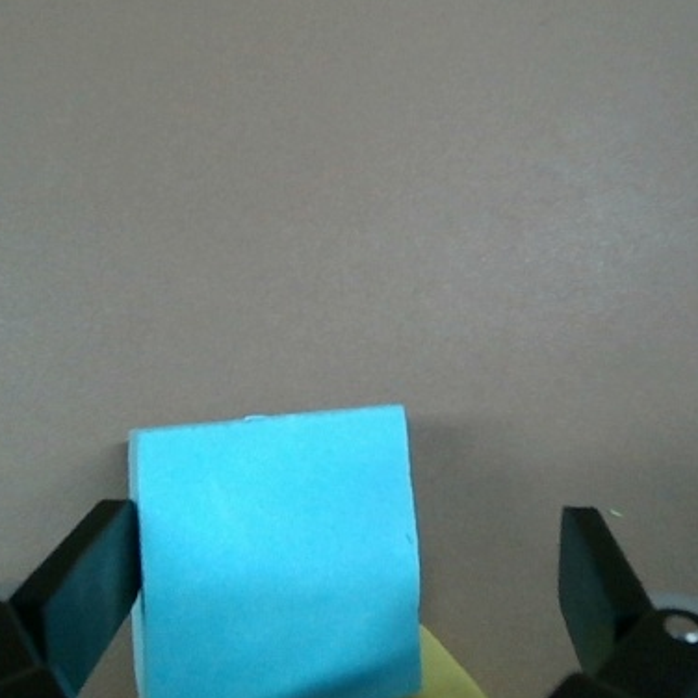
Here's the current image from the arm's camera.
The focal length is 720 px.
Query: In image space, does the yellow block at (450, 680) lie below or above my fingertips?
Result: Below.
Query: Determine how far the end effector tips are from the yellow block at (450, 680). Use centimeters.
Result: 4.1 centimeters.
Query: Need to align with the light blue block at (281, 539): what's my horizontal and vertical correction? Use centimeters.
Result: 1.3 centimeters left and 0.7 centimeters up.
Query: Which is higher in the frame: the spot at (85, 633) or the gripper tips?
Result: The gripper tips.
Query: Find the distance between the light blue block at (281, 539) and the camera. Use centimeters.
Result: 15.0 centimeters.
